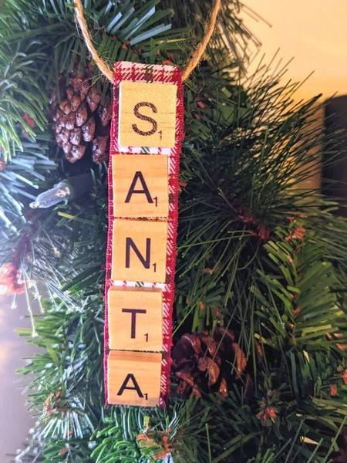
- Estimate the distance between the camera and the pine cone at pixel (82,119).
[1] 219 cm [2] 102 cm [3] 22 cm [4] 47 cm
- 3
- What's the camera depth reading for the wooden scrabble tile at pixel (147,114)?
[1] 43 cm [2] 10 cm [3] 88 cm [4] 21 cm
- 4
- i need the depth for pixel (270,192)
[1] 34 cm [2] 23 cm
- 2
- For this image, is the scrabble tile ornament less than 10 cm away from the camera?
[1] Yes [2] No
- 2
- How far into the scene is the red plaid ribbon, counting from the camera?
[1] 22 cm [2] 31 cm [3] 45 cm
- 1
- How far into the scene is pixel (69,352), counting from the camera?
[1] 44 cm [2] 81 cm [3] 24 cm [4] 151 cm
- 3
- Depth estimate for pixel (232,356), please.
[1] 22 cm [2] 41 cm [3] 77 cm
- 1
